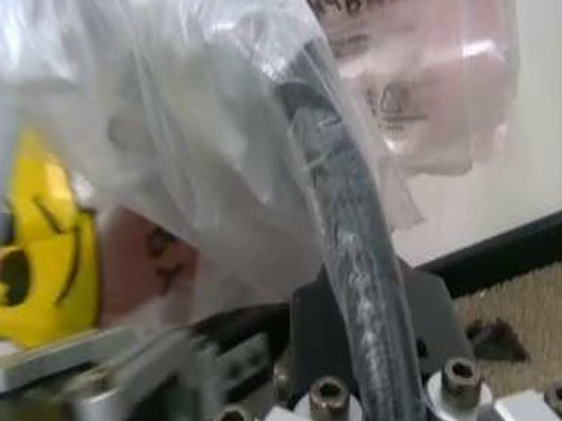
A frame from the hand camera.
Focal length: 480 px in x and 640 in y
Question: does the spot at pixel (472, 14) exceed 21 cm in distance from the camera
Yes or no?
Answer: Yes

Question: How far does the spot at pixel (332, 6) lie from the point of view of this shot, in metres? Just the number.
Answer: 0.351

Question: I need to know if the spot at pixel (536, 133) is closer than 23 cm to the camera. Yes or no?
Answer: No

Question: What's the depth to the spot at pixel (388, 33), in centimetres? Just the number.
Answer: 34.1

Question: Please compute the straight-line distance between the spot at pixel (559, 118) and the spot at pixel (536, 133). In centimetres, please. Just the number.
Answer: 2.2

